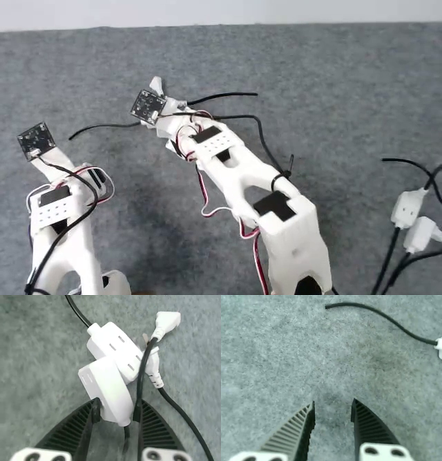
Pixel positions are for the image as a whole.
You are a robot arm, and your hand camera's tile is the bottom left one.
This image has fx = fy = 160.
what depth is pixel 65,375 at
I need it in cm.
13.0 centimetres
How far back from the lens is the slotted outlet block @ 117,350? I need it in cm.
12.7 centimetres
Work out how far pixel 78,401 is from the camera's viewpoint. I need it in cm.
13.2 centimetres
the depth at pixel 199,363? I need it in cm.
19.3 centimetres
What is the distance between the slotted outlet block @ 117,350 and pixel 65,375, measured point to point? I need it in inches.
1.9 inches
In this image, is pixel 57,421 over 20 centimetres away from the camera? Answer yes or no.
no
